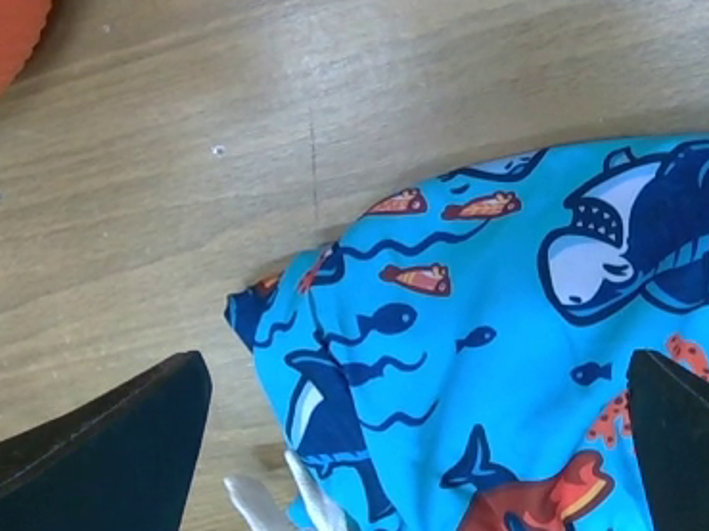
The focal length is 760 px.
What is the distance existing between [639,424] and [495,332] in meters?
0.083

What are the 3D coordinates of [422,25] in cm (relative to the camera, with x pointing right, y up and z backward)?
(2.1, 7.3, -22.8)

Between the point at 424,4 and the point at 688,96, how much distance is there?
3.29 inches

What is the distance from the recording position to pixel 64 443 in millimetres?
103

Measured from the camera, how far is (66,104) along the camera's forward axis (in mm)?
272

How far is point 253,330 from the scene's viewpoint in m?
0.247

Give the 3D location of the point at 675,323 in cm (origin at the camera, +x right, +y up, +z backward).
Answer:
(8.5, -1.5, -19.1)

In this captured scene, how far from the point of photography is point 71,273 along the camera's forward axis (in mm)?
293

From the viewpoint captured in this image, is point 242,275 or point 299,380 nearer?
point 299,380

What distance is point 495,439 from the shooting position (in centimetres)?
22.4

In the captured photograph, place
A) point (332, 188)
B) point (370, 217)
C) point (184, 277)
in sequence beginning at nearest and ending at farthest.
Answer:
point (370, 217) → point (332, 188) → point (184, 277)

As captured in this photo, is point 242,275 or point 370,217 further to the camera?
point 242,275

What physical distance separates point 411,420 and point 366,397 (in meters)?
0.015

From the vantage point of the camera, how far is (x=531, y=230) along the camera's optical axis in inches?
8.08

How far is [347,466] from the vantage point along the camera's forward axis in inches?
9.23

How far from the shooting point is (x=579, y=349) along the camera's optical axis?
20.6cm

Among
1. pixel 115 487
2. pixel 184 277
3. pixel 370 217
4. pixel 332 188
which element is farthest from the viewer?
pixel 184 277

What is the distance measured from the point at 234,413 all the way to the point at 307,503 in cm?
5.2

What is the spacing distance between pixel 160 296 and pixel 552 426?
0.151m

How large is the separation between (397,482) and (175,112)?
142 millimetres

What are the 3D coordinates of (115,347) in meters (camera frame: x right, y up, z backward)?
(-0.090, -0.031, -0.297)

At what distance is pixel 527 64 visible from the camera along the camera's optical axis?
222mm
